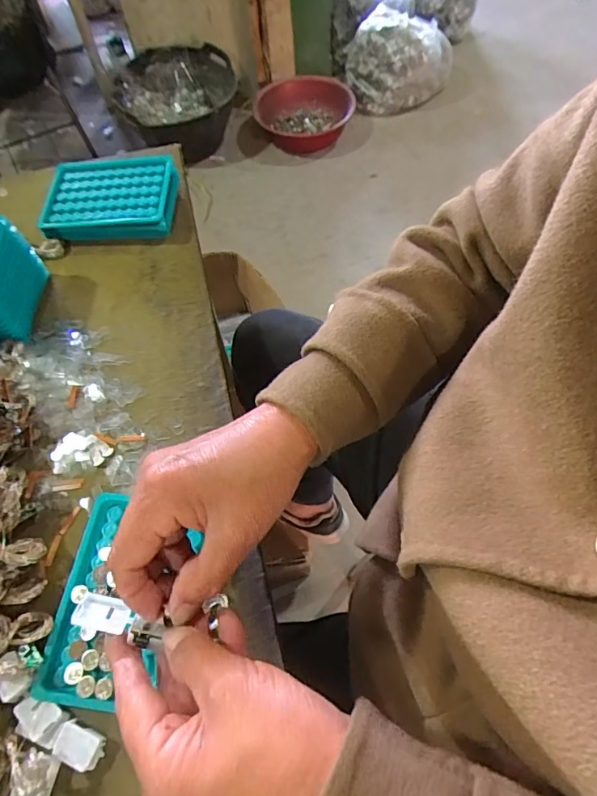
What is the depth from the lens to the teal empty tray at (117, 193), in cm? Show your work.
Edges: (44, 204), (178, 197)
Physical span across the line of sight: about 14.3 cm
Apparent span = sqrt((178 - 44)^2 + (204 - 197)^2) = 134 px
Focal length: about 470 px
Distance from the camera = focal length * physical span / apparent span = 470 * 14.3 / 134 = 50.2 cm
